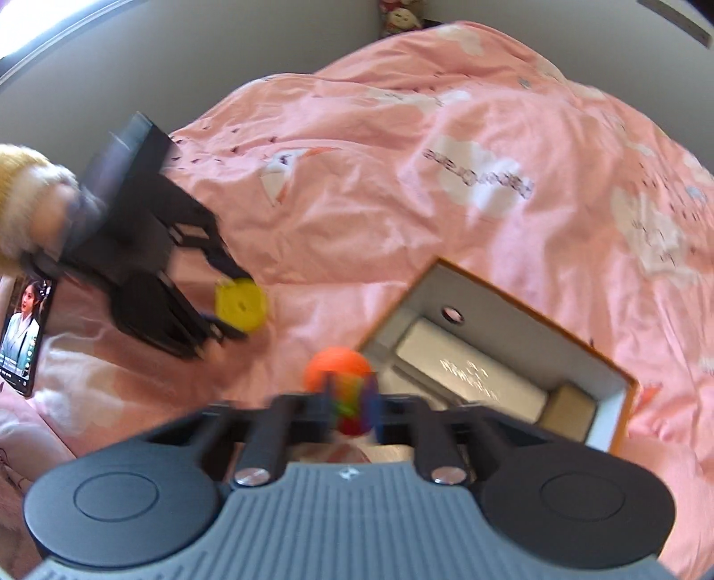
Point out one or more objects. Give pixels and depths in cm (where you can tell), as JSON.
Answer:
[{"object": "white carton", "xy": [469, 370], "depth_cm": 30.8}, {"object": "lit screen", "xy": [25, 335]}, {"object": "small brown box", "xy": [571, 408], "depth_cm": 24.7}, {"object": "orange box", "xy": [623, 411], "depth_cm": 19.7}]

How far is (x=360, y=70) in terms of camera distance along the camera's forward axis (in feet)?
2.03

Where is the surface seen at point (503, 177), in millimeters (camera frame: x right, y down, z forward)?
(210, -171, 409)

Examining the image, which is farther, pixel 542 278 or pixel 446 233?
pixel 446 233

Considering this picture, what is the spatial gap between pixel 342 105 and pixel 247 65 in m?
1.13

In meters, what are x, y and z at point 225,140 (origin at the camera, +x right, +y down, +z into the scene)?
(-0.220, -0.280, 0.510)

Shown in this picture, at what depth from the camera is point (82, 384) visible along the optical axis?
232 mm

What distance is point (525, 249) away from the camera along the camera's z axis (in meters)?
0.37

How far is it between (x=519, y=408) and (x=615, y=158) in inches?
18.28

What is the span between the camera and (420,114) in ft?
1.67

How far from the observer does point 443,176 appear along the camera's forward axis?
441 millimetres

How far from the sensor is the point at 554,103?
443 millimetres

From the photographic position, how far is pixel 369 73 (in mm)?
614

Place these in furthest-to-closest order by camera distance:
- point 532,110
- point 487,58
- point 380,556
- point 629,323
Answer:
point 487,58, point 532,110, point 629,323, point 380,556

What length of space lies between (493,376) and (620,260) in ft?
0.90

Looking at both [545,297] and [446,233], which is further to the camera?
[446,233]

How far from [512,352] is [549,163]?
0.29 meters

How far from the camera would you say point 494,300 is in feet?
0.86
